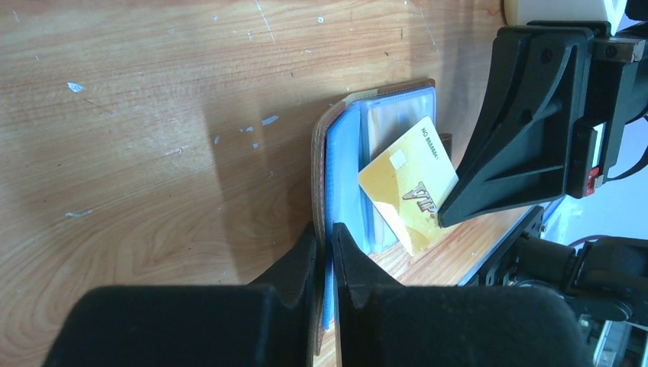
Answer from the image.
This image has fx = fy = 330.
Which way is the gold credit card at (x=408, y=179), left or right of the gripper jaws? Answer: Right
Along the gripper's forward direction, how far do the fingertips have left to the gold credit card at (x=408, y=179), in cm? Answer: 4.8 cm
